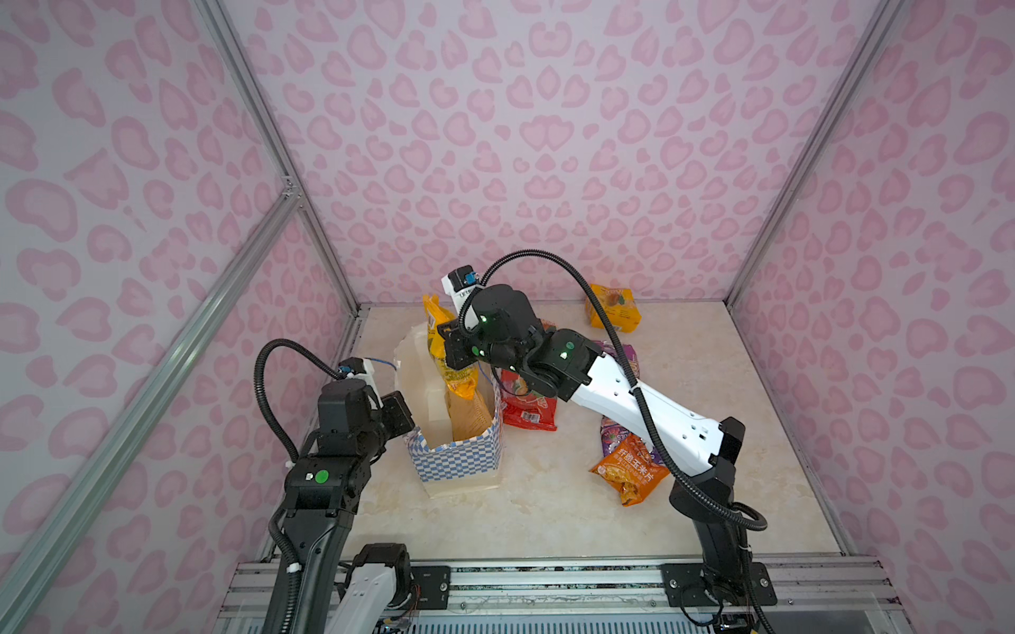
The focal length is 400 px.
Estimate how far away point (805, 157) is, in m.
0.904
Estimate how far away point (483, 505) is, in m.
0.848
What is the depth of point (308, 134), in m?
0.868
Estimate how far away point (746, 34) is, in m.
0.755
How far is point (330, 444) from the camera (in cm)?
51.4
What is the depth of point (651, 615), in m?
0.724
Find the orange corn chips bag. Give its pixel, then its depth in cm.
(630, 467), 85.1 cm
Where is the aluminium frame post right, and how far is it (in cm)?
(888, 10), 70.0 cm
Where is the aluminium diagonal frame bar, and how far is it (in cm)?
(132, 430), 53.2 cm
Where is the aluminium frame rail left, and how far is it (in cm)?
(215, 14), 68.4 cm
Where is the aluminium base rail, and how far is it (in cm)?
(640, 595), 74.5 cm
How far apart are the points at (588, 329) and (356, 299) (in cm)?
72.3
